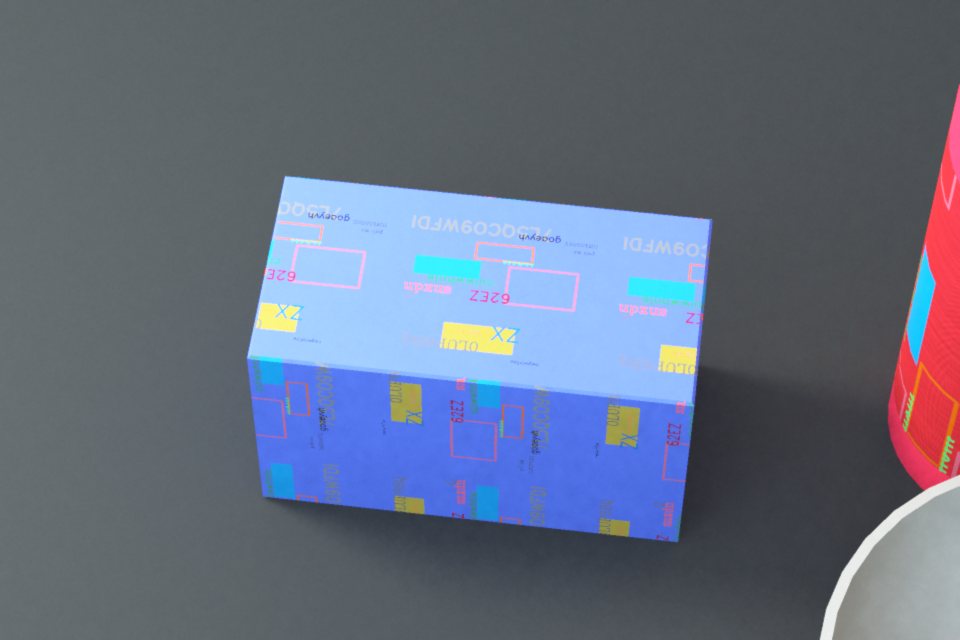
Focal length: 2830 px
[request] Is the box at pixel (479, 357) less than 42 centimetres out from the lens?
[reply] no
[request] Need depth of pixel (361, 118) from the camera.
[reply] about 90.3 centimetres
[request] what depth is pixel (723, 435) at
[reply] about 83.4 centimetres
[request] Estimate how far from the lens pixel (630, 366) is.
[reply] about 76.0 centimetres
[request] Tell me if pixel (515, 488) is beyond 100 centimetres from the camera.
[reply] no
[request] quick q: pixel (928, 622) under 100 centimetres from the cam?
[reply] yes
